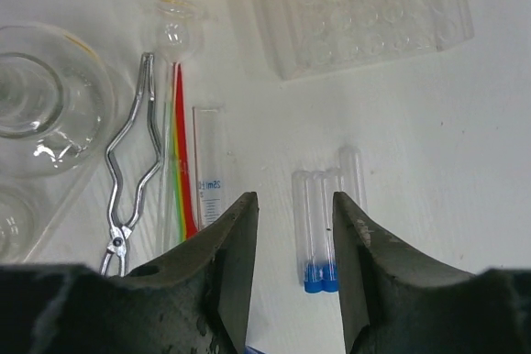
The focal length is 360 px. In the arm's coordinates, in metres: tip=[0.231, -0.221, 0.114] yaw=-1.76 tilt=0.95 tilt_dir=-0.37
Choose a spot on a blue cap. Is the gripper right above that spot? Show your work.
Blue cap: at (313, 282)
Going straight down, the gripper lands at: (260, 188)
Error right in the picture ≈ 0.036 m
Error up in the picture ≈ -0.065 m
Picture right, in the arm's axes = (cos(yaw), sin(yaw)) = (cos(-1.76), sin(-1.76)) = (-0.188, -0.982)
Picture up, in the arm's axes = (-sin(yaw), cos(yaw)) = (0.982, -0.188)
Move = error right × picture right + error up × picture up = 0.036 × (-0.188, -0.982) + (-0.065) × (0.982, -0.188) = (-0.071, -0.023) m
Goal = tip + move = (0.231, -0.221) + (-0.071, -0.023) = (0.160, -0.244) m
Length of the move = √((-0.071)² + (-0.023)²) = 0.075 m
Lined up (within 0.02 m)? 0.075 ≥ 0.02, so no
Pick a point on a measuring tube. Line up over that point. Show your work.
Measuring tube: at (208, 128)
Going straight down, the gripper lands at: (260, 188)
Error right in the picture ≈ -0.034 m
Error up in the picture ≈ 0.040 m
Picture right, in the arm's axes = (cos(yaw), sin(yaw)) = (cos(-1.76), sin(-1.76)) = (-0.188, -0.982)
Picture up, in the arm's axes = (-sin(yaw), cos(yaw)) = (0.982, -0.188)
Move = error right × picture right + error up × picture up = -0.034 × (-0.188, -0.982) + 0.040 × (0.982, -0.188) = (0.046, 0.026) m
Goal = tip + move = (0.231, -0.221) + (0.046, 0.026) = (0.277, -0.195) m
Length of the move = √(0.046² + 0.026²) = 0.053 m
Lined up to begin with (within 0.02 m)? 0.053 ≥ 0.02, so no
